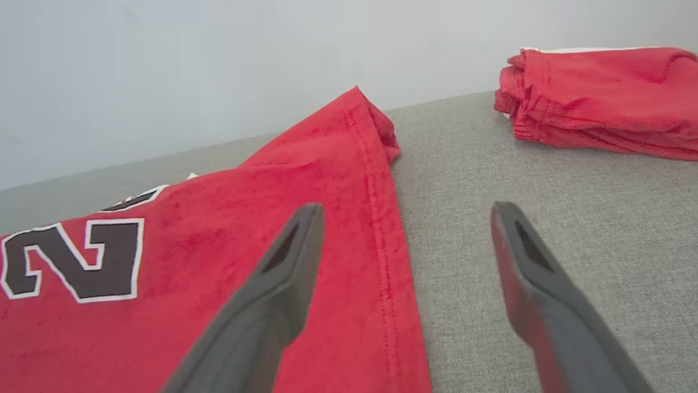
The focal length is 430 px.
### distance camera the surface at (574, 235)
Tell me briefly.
Around 8.3in.

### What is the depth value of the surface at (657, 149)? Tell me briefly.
That's 9.2in.

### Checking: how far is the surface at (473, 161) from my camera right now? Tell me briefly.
I'd estimate 11.4in.

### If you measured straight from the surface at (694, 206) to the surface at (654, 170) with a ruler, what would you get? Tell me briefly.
I'd say 1.4in.

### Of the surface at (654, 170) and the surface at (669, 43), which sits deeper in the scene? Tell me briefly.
Probably the surface at (669, 43).

